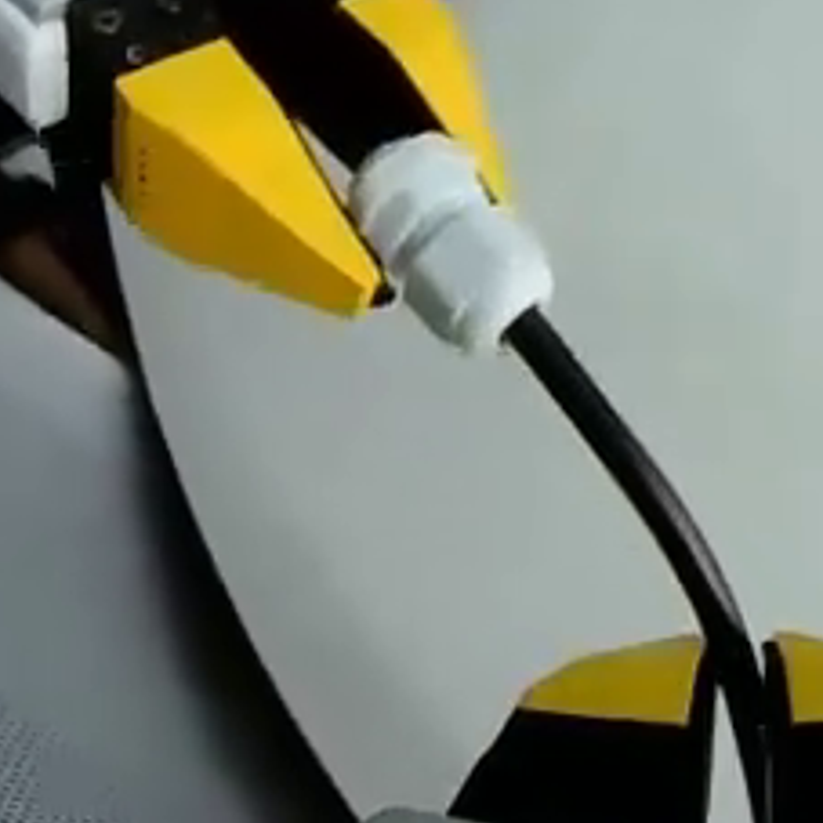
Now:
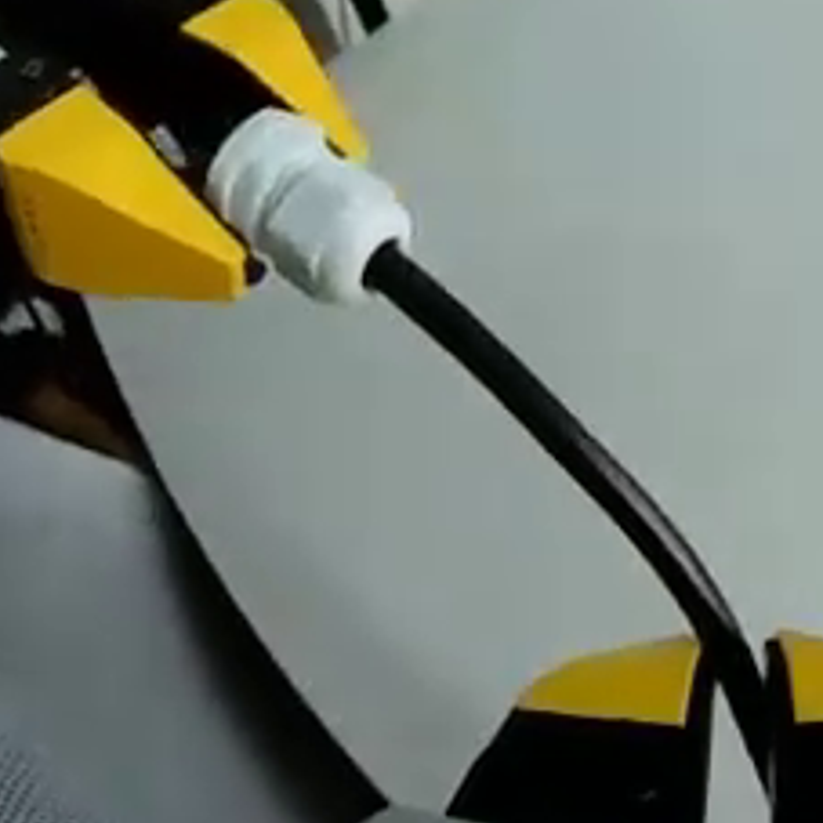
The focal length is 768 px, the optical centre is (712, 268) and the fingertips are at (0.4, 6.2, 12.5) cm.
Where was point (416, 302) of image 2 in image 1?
[542, 360]
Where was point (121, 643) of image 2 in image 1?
[78, 548]
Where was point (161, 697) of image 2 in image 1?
[113, 620]
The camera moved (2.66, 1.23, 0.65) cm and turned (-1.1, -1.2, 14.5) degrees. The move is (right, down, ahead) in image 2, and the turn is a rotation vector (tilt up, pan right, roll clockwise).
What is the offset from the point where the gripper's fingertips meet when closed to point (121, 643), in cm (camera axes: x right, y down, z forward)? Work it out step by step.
Match in image 1: (78, 548)
Lens distortion: too large to triangulate
Depth ≈ 20.9 cm
Right of the camera ≈ -23.4 cm
Down from the camera ≈ 14.8 cm
Offset = (right, down, depth) - fingertips = (-23.4, 14.8, 20.9) - (0.4, 6.2, 12.5) = (-23.8, 8.6, 8.4) cm
Is that point where the fingertips would close? no
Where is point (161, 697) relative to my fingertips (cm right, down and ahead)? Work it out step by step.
Match in image 1: (113, 620)
Lens distortion: too large to triangulate
Depth ≈ 19.9 cm
Right of the camera ≈ -20.7 cm
Down from the camera ≈ 16.2 cm
Offset = (right, down, depth) - fingertips = (-20.7, 16.2, 19.9) - (0.4, 6.2, 12.5) = (-21.1, 10.0, 7.4) cm
Is that point where the fingertips would close? no
